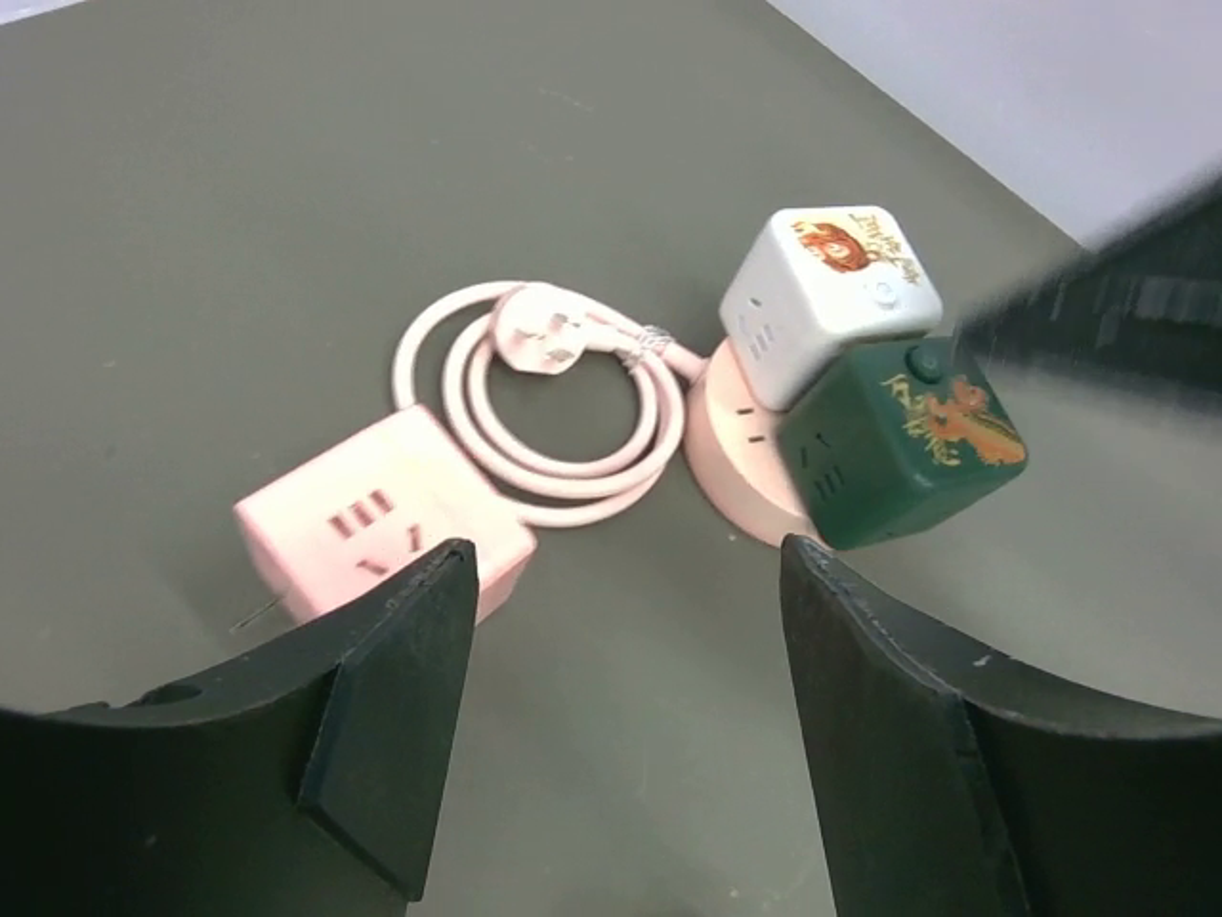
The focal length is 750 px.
Looking at the picture, what's the actual width of the plug at <829, 277> in meters? 0.075 m
Give the depth of the plug at <829, 277> relative to the camera. In meters, please. 0.264 m
